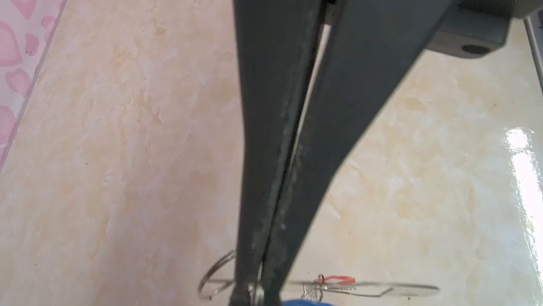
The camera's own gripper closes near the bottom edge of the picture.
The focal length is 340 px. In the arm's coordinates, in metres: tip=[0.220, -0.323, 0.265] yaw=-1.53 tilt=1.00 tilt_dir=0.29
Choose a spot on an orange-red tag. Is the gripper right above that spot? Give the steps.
Orange-red tag: at (338, 279)
Where the gripper would land: (351, 302)
Error right in the image ≈ -0.008 m
Error up in the image ≈ 0.018 m
Image right, in the arm's axes = (cos(yaw), sin(yaw)) = (cos(-1.53), sin(-1.53)) = (0.041, -0.999)
Image up, in the arm's axes = (-sin(yaw), cos(yaw)) = (0.999, 0.041)
Move = error right × image right + error up × image up = -0.008 × (0.041, -0.999) + 0.018 × (0.999, 0.041) = (0.018, 0.009) m
Goal = tip + move = (0.220, -0.323) + (0.018, 0.009) = (0.238, -0.314) m
Length of the move = √(0.018² + 0.009²) = 0.02012 m
Lined up (within 0.02 m)? 0.02012 ≥ 0.02, so no
